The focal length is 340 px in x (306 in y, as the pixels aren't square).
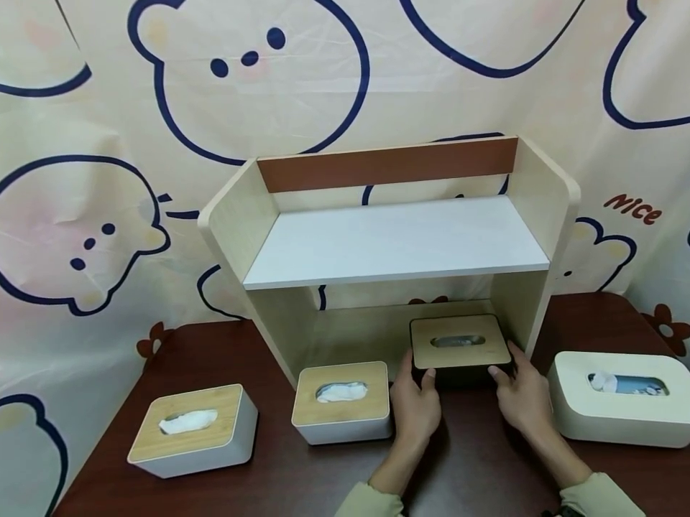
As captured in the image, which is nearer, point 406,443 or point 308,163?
point 406,443

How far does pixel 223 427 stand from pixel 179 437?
0.057 m

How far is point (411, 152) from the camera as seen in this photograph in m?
0.496

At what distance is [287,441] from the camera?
1.840 ft

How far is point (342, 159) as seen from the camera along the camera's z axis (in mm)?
516

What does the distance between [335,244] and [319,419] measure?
0.274 meters

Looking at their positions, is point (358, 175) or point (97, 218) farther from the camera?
point (97, 218)

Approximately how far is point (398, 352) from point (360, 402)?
0.146 m

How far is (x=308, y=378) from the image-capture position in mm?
544

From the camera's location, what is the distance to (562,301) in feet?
2.335

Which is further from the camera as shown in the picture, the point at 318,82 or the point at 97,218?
the point at 97,218

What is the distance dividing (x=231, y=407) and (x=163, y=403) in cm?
11.1

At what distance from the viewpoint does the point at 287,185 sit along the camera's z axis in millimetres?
552

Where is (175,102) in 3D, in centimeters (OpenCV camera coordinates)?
(-21.6, -22.5, 47.8)

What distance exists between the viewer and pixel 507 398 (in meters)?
0.447

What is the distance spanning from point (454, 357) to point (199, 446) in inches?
15.15

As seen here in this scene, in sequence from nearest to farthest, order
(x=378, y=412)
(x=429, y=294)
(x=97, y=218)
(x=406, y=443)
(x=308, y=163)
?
(x=406, y=443), (x=378, y=412), (x=308, y=163), (x=97, y=218), (x=429, y=294)

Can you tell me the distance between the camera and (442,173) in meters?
0.510

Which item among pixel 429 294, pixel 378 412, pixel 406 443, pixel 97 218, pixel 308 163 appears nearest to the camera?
pixel 406 443

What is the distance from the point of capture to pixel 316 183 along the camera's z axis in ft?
1.783

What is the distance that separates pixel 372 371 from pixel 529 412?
0.229 metres

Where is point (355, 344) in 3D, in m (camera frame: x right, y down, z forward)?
(0.021, 0.184, 0.660)

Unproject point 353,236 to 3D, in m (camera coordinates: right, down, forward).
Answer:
(0.013, -0.038, 0.529)
